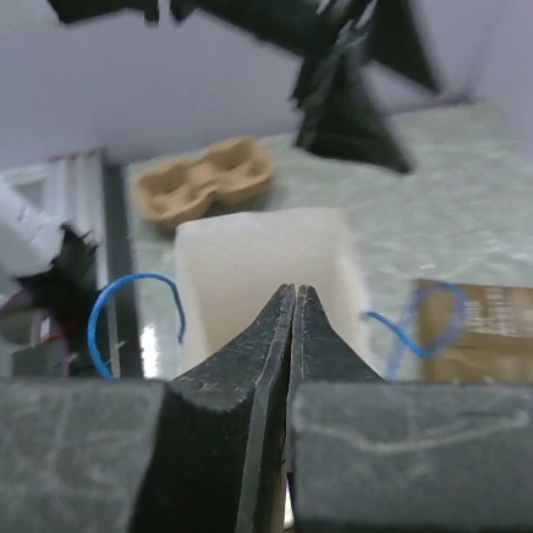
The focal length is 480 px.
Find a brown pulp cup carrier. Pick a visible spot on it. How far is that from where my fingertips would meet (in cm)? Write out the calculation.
Where the fingertips would meet: at (297, 297), depth ≈ 14.9 cm
Brown pulp cup carrier: at (174, 193), depth ≈ 77.0 cm
Ahead = object depth - fingertip depth = 77.0 - 14.9 = 62.1 cm
Right of the fingertips ≈ -22.0 cm
Down from the fingertips ≈ -8.8 cm
Total distance = √(ahead² + right² + down²) = √(62.1² + (-22.0)² + (-8.8)²) = 66.5 cm
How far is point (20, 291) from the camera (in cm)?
69.3
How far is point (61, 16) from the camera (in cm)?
30.8
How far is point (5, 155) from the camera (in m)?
0.798
